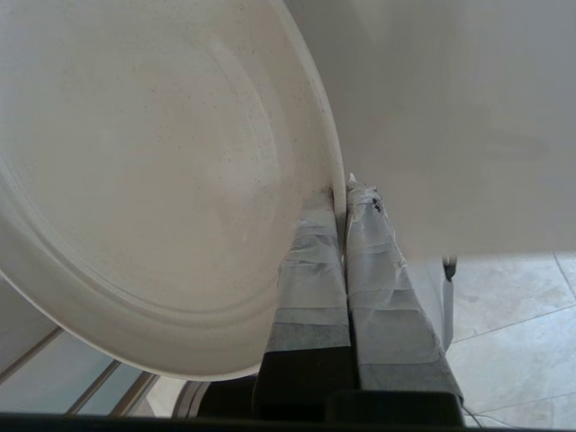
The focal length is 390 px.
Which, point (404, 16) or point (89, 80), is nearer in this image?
point (404, 16)

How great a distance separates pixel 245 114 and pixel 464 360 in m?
1.453

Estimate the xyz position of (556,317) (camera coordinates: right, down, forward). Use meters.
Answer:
(0.838, 0.315, 1.148)

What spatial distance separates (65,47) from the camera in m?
0.176

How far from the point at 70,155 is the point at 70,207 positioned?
29 millimetres

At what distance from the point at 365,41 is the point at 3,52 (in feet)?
0.527

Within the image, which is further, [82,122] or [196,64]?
[82,122]

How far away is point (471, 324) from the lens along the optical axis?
1.257 meters

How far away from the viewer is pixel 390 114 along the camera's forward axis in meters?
0.161

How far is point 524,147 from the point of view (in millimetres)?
151

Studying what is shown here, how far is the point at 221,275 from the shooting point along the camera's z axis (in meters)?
0.202

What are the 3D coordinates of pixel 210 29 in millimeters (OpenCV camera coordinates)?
(-28, -69, 145)

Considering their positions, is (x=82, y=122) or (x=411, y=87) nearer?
(x=411, y=87)

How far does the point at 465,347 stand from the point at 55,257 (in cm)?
139.2

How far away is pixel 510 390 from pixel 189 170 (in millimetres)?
1564

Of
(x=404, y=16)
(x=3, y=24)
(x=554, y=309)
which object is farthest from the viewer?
(x=554, y=309)

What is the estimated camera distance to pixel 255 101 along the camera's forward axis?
0.153 meters

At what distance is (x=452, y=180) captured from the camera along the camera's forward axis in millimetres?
165

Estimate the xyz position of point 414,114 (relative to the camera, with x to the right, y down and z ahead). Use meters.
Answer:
(0.053, -0.042, 0.158)

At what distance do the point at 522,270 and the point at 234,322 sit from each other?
117.2cm

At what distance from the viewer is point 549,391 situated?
1.282 metres

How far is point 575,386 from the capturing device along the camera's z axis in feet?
4.066

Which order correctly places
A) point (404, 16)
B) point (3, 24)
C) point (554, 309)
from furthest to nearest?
point (554, 309)
point (3, 24)
point (404, 16)
